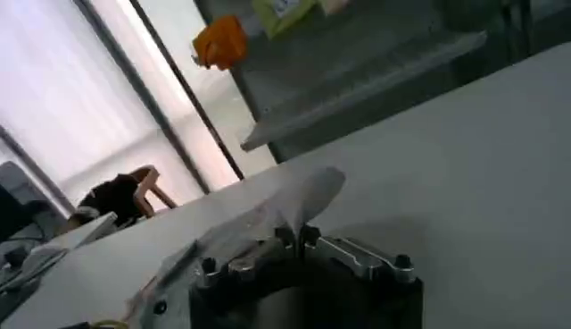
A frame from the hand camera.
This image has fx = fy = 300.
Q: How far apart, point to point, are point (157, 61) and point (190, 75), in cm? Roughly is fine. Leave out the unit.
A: 22
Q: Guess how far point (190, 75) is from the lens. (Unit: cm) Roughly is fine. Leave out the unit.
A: 171
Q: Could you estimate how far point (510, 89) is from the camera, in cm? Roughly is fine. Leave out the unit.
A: 39
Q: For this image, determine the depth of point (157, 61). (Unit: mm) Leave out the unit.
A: 1721
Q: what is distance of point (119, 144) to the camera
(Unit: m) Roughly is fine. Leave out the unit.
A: 2.06
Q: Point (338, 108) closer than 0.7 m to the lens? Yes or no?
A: No.
